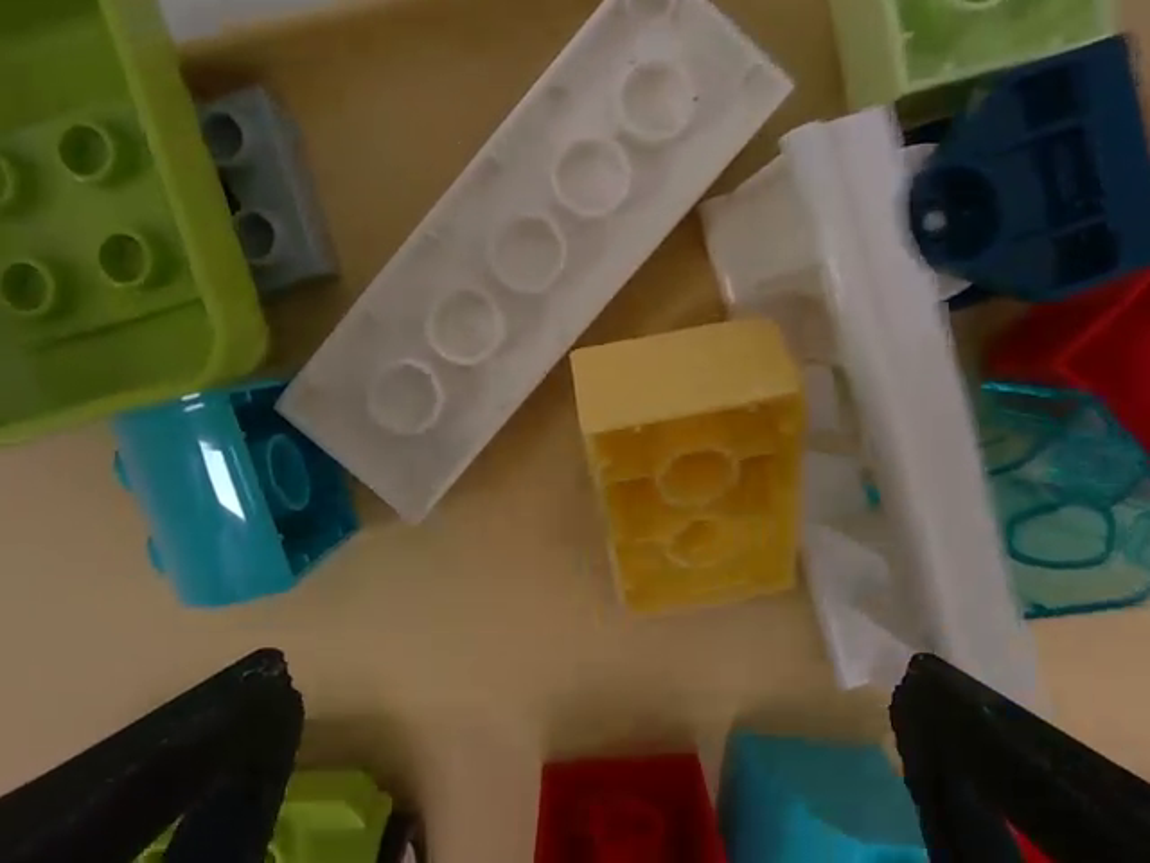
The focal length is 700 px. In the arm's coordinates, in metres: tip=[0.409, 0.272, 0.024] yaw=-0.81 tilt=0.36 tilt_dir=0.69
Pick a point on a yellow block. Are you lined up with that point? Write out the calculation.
Yellow block: pixel (692, 464)
Going straight down, the gripper lands at: (588, 592)
Offset right in the picture ~ 0.016 m
Offset up in the picture ~ 0.029 m
Picture right, in the arm's axes = (cos(yaw), sin(yaw)) = (cos(-0.81), sin(-0.81)) = (0.689, -0.724)
Picture up, in the arm's axes = (-sin(yaw), cos(yaw)) = (0.724, 0.689)
Move = offset right * picture right + offset up * picture up = 0.016 * (0.689, -0.724) + 0.029 * (0.724, 0.689) = (0.032, 0.008) m
New position = tip + move = (0.409, 0.272) + (0.032, 0.008) = (0.441, 0.280) m
Distance to move = sqrt(0.032**2 + 0.008**2) = 0.033 m
Lined up (within 0.02 m)? 0.033 >= 0.02, so no
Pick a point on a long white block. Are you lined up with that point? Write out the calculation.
Long white block: pixel (529, 238)
Going straight down, the gripper lands at: (588, 592)
Offset right in the picture ~ -0.009 m
Offset up in the picture ~ 0.065 m
Picture right, in the arm's axes = (cos(yaw), sin(yaw)) = (cos(-0.81), sin(-0.81)) = (0.689, -0.724)
Picture up, in the arm's axes = (-sin(yaw), cos(yaw)) = (0.724, 0.689)
Move = offset right * picture right + offset up * picture up = -0.009 * (0.689, -0.724) + 0.065 * (0.724, 0.689) = (0.041, 0.051) m
New position = tip + move = (0.409, 0.272) + (0.041, 0.051) = (0.450, 0.323) m
Distance to move = sqrt(0.041**2 + 0.051**2) = 0.065 m
Lined up (within 0.02 m)? 0.065 >= 0.02, so no
